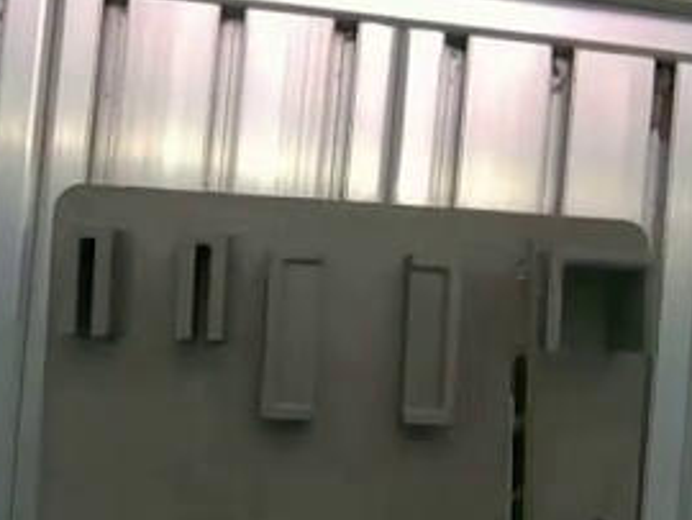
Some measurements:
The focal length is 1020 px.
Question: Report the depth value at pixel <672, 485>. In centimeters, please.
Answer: The camera is 36.4 centimeters from pixel <672, 485>.

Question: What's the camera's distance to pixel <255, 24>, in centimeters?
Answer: Looks like 36.3 centimeters.

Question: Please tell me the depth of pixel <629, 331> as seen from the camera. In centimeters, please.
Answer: Depth: 33.6 centimeters.

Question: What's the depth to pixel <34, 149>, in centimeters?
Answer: About 35.9 centimeters.

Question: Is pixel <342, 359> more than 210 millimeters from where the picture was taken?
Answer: Yep.

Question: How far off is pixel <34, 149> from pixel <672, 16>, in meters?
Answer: That's roughly 0.235 meters.

